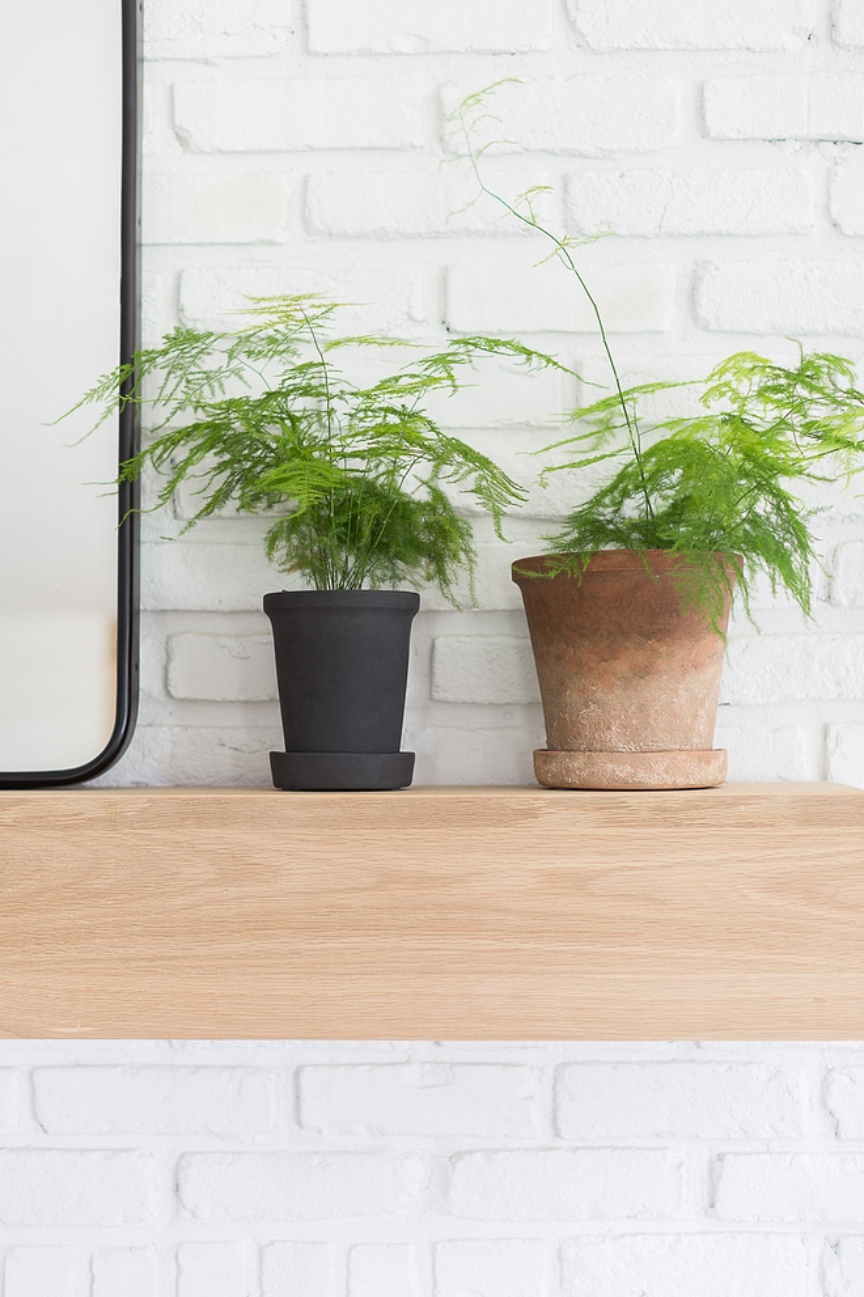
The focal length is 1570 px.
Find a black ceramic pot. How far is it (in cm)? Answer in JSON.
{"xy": [341, 687], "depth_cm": 119.1}
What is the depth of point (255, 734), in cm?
133.3
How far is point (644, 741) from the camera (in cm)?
118.4
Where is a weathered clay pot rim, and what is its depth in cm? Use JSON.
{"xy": [609, 563], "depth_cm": 117.4}
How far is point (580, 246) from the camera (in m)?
1.339
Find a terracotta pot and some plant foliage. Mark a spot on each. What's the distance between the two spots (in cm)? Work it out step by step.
Terracotta pot: at (623, 673), depth ≈ 118.4 cm
Plant foliage: at (317, 445), depth ≈ 125.3 cm
Difference in the image plane ≈ 29.8 cm
Depth difference = 125.3 - 118.4 = 6.9 cm
Distance = sqrt(difference in the image plane^2 + depth difference^2) = sqrt(29.8^2 + 6.9^2) = 30.6 cm
